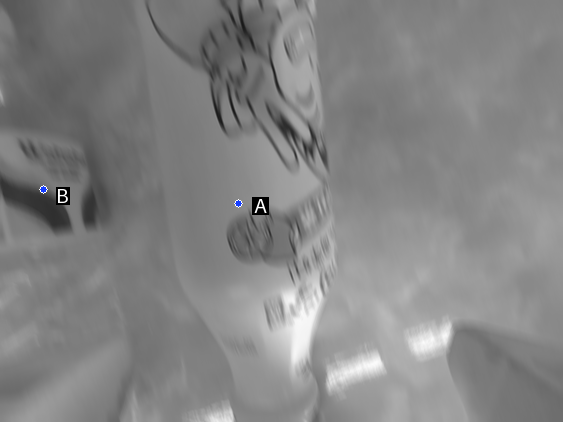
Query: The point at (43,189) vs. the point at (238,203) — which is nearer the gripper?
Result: point at (238,203)
